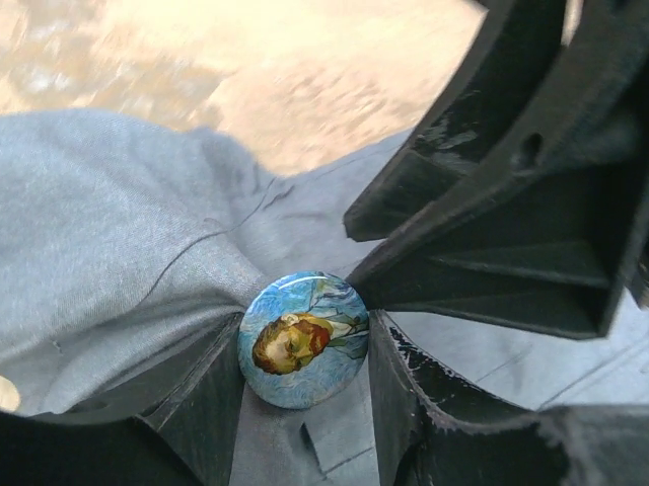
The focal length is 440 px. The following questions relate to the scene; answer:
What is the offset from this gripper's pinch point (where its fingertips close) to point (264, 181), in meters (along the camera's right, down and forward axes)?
(-0.027, -0.059, 0.083)

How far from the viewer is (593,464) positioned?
3.1 cm

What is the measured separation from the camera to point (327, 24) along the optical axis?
0.979 ft

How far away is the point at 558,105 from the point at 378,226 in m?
0.092

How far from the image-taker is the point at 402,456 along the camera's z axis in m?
0.079

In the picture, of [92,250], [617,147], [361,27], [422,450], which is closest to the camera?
[422,450]

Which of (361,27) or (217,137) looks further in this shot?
(361,27)

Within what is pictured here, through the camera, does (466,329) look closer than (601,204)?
No

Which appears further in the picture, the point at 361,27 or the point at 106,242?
the point at 361,27

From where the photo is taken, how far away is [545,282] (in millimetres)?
130

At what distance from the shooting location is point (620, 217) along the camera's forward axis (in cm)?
10.0

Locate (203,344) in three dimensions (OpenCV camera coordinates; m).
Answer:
(-0.030, 0.026, 0.109)

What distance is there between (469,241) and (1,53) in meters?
0.251

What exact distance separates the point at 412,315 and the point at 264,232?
88 mm

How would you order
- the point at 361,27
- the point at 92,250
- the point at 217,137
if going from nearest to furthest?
the point at 92,250, the point at 217,137, the point at 361,27

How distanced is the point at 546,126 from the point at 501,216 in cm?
3.1

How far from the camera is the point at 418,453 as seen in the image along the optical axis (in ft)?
0.213

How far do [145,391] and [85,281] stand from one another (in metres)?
0.065

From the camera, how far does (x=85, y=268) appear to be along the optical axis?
0.132m

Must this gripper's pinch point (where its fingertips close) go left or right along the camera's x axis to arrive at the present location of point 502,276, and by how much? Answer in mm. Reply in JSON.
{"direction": "right", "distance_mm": 59}

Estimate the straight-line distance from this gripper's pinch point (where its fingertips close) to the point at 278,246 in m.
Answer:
0.076

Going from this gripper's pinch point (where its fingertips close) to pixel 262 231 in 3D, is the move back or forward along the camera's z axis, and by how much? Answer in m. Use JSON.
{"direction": "forward", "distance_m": 0.070}

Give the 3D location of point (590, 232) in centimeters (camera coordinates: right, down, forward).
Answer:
(7.1, -0.3, 11.5)

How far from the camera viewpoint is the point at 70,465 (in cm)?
5.0

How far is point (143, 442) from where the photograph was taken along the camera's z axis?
6.3 cm

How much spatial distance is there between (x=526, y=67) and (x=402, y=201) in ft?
0.198

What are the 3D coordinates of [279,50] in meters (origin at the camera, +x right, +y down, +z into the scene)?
(-0.029, -0.123, 0.278)
